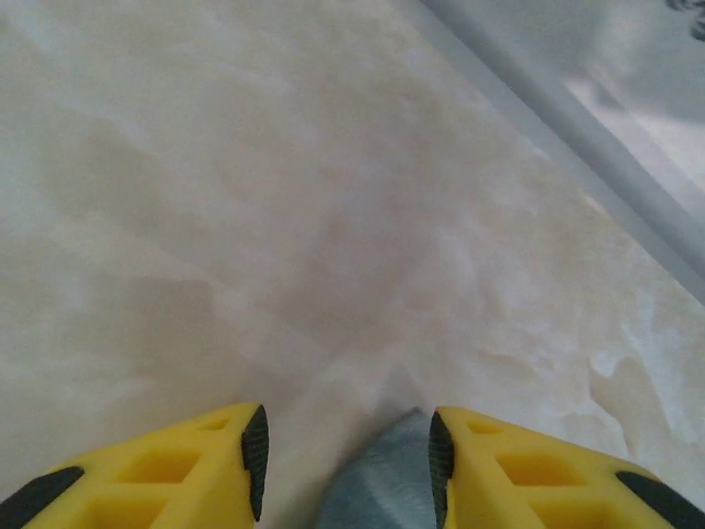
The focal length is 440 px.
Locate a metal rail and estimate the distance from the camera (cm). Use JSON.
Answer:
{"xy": [573, 121], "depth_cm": 15.7}

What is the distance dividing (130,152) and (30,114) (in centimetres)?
1.9

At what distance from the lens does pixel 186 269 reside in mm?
95

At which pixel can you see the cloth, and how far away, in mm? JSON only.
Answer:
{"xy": [380, 485], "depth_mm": 106}

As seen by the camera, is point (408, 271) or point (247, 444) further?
point (408, 271)

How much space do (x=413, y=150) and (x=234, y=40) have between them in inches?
2.16

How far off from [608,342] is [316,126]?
0.121 meters

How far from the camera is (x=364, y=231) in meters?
0.114

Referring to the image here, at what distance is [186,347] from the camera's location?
0.093 meters

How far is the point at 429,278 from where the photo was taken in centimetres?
12.0

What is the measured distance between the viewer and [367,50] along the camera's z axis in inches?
4.79

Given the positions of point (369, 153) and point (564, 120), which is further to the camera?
point (564, 120)

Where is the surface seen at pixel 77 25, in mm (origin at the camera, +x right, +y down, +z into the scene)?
(-57, -52, 92)

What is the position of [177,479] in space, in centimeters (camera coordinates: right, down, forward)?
(-2.9, 3.6, 7.4)

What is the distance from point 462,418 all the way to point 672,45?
13.6 cm

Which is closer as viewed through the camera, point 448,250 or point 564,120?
point 448,250

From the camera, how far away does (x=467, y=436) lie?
75 millimetres

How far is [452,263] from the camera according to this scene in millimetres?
124

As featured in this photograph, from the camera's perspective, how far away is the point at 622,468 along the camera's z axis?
6.5cm
